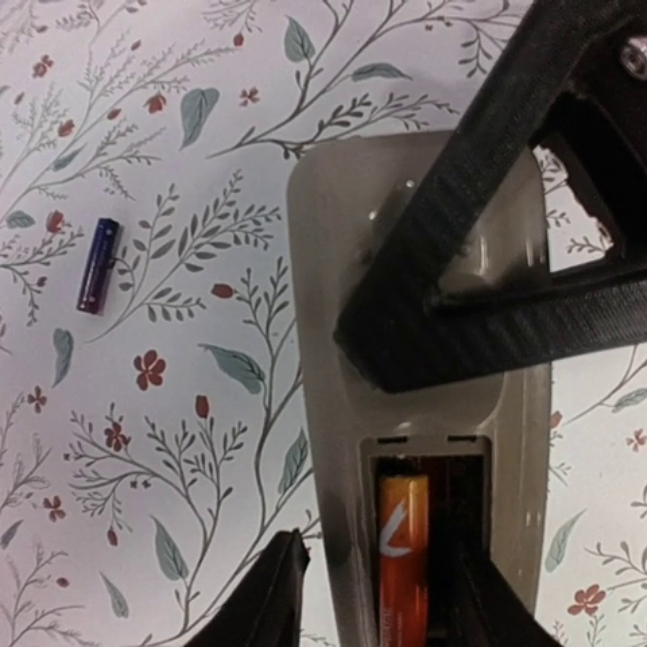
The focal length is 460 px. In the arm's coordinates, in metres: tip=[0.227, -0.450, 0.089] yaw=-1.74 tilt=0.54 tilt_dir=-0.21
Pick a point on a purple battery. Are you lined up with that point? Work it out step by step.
Purple battery: pixel (99, 266)
Going straight down, the gripper lands at: (373, 555)
Gap right in the image ≈ -0.120 m
Gap up in the image ≈ 0.083 m
Image right, in the arm's axes = (cos(yaw), sin(yaw)) = (cos(-1.74), sin(-1.74)) = (-0.168, -0.986)
Image up, in the arm's axes = (-sin(yaw), cos(yaw)) = (0.986, -0.168)
Move = gap right × image right + gap up × image up = -0.120 × (-0.168, -0.986) + 0.083 × (0.986, -0.168) = (0.102, 0.104) m
Goal = tip + move = (0.227, -0.450) + (0.102, 0.104) = (0.329, -0.346) m
Distance to move = √(0.102² + 0.104²) = 0.146 m
Lined up (within 0.02 m)? 0.146 ≥ 0.02, so no
